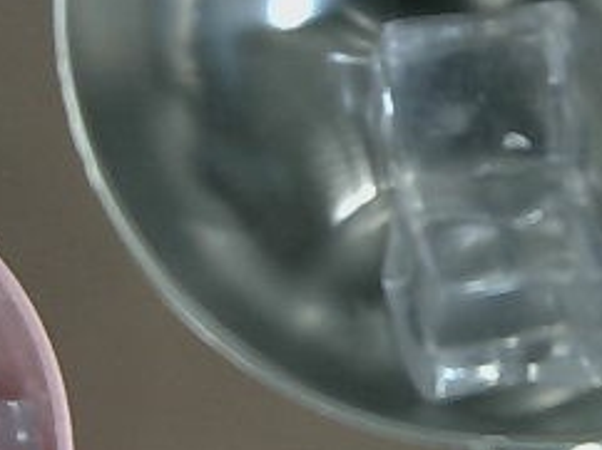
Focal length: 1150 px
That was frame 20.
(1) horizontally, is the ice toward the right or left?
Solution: right
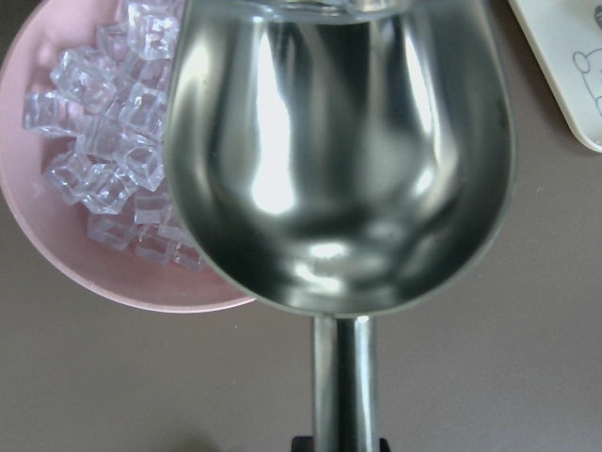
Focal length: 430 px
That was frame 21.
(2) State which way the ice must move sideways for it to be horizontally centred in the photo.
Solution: right
